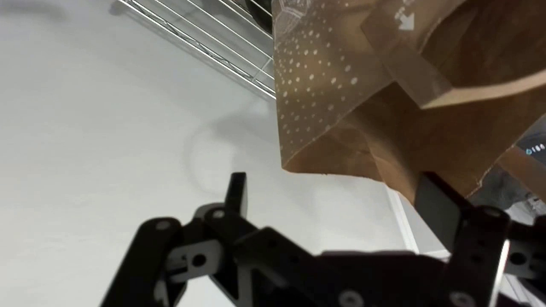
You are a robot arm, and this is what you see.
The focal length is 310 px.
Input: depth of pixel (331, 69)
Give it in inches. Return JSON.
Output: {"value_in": 9.5}
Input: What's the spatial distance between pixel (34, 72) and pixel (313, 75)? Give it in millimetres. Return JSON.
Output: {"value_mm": 459}
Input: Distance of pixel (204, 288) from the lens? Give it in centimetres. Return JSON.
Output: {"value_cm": 43.6}
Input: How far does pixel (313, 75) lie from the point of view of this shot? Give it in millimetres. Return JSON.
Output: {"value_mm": 257}
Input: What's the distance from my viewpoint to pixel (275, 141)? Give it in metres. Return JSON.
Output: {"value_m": 0.721}
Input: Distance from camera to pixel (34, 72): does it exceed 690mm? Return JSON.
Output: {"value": false}
